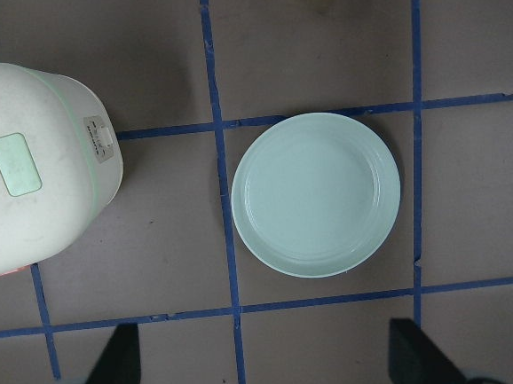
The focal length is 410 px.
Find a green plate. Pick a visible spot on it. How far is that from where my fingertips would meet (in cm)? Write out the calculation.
Where the fingertips would meet: at (262, 332), depth ≈ 16.0 cm
Green plate: at (316, 192), depth ≈ 50.3 cm
Forward = object depth - fingertip depth = 50.3 - 16.0 = 34.3 cm
Right of the fingertips ≈ 9.0 cm
Down from the fingertips ≈ -4.3 cm
Distance = sqrt(forward^2 + right^2 + down^2) = sqrt(34.3^2 + 9.0^2 + (-4.3)^2) = 35.7 cm
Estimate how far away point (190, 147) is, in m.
0.494
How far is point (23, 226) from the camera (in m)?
0.316
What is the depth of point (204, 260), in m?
0.524
